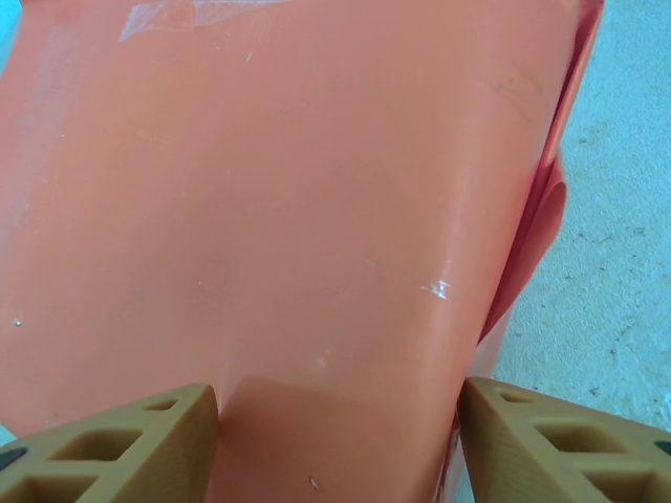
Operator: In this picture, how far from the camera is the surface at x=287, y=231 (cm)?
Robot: 9.3 cm or so.
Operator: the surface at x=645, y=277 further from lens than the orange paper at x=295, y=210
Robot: Yes.
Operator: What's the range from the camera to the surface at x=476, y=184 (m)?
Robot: Estimated at 0.077 m.
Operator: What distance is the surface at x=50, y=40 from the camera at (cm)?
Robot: It's about 14.9 cm away.
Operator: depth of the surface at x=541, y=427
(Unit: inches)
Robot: Maybe 2.8 in.
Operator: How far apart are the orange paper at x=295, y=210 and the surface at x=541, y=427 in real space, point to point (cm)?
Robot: About 6.4 cm, straight-line.
